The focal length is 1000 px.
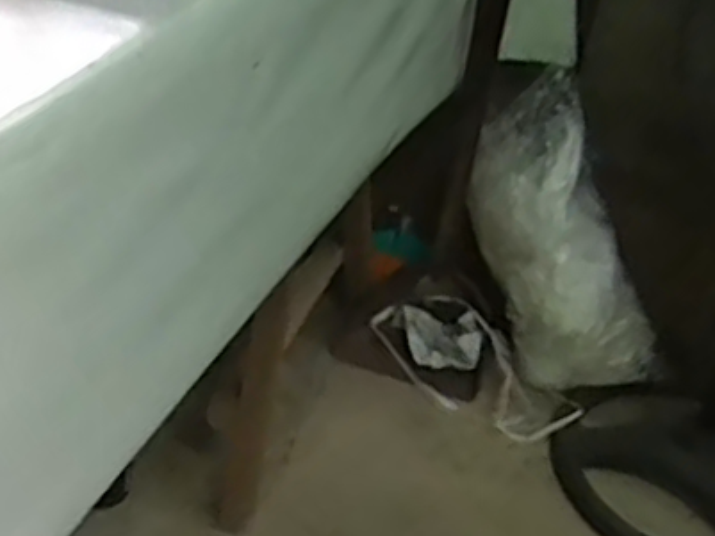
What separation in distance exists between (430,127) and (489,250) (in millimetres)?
228

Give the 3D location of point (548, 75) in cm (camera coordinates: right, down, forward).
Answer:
(28.8, -29.1, 151.8)

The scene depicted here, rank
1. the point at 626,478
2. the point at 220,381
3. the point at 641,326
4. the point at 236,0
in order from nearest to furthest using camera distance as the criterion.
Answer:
the point at 236,0 → the point at 220,381 → the point at 626,478 → the point at 641,326

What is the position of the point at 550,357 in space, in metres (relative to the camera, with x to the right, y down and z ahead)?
(0.317, 0.147, 1.659)

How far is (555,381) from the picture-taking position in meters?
1.68

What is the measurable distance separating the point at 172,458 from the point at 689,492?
732 mm

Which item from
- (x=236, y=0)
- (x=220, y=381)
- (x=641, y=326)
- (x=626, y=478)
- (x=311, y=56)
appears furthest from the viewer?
(x=641, y=326)

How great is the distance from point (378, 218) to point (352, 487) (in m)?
0.56

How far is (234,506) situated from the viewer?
140.4cm

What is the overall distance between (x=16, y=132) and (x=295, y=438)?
3.374 ft

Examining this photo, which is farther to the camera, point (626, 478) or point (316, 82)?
point (626, 478)

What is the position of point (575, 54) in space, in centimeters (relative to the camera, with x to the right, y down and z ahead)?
(36.0, -35.4, 166.5)

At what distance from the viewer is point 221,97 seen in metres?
0.73

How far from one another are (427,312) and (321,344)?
7.81 inches

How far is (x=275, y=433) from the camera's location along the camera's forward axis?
1.46m

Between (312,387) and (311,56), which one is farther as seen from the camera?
(312,387)

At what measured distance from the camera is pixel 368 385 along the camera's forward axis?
1.62 metres

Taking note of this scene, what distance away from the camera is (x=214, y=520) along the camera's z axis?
1402 millimetres

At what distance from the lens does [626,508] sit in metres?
1.45

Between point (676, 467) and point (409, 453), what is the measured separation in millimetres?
376

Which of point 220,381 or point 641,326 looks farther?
point 641,326

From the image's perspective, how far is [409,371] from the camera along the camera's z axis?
1.73 m

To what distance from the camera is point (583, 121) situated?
1573mm
